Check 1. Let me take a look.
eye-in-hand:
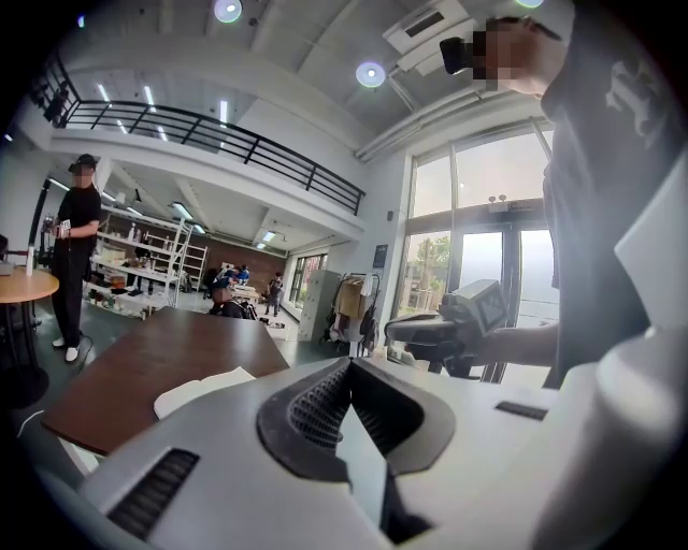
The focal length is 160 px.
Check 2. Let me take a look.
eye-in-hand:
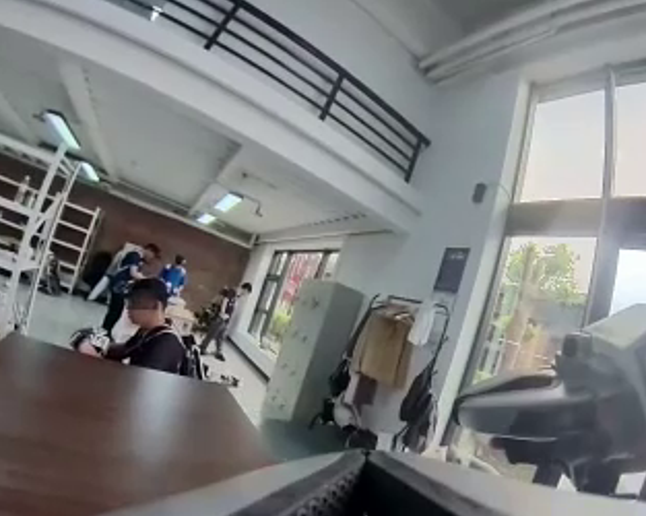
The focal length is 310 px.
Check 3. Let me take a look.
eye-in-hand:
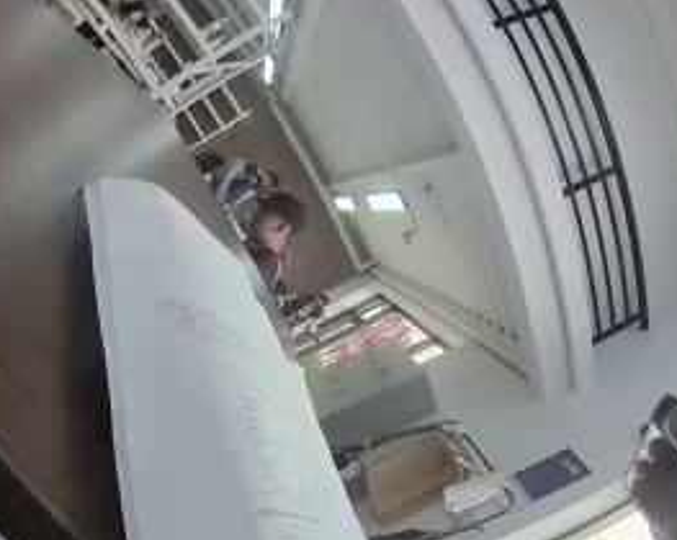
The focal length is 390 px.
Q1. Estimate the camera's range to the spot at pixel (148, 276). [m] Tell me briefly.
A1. Close to 0.16 m.

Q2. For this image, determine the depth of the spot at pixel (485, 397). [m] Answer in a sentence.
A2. It's 3.53 m away.

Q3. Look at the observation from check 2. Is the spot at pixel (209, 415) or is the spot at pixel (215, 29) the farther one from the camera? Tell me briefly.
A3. The spot at pixel (215, 29), by depth.

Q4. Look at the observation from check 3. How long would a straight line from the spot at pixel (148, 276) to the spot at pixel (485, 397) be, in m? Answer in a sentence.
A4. They're about 3.81 m apart.

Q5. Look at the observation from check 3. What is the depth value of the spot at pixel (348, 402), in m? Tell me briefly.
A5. 3.45 m from the camera.

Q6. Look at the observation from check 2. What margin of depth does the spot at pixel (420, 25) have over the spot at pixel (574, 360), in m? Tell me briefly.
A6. Close to 3.54 m.

